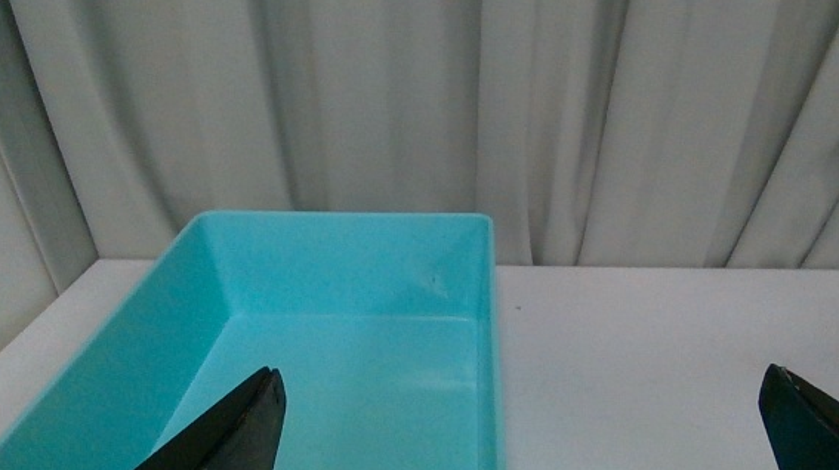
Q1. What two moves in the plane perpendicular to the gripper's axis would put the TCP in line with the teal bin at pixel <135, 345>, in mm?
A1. left 227mm / down 185mm

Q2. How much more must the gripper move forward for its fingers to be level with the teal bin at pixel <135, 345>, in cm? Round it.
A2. 23cm

